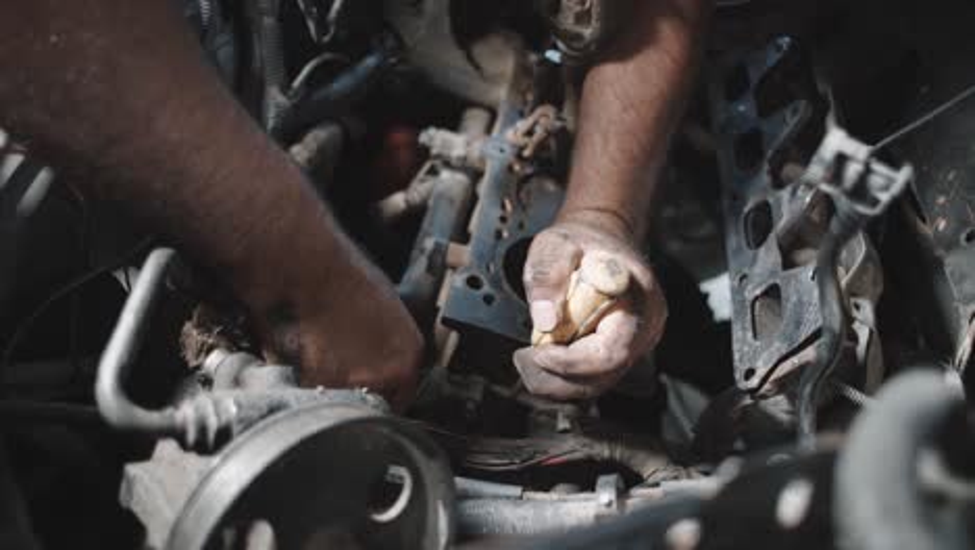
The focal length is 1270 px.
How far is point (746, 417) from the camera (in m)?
1.052
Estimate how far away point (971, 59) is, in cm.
111.2
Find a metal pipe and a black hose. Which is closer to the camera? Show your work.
Metal pipe: at (130, 353), depth ≈ 78.3 cm
Black hose: at (828, 317), depth ≈ 87.9 cm
Compare the depths: 78.3 < 87.9
Answer: metal pipe
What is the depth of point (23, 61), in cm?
84.1
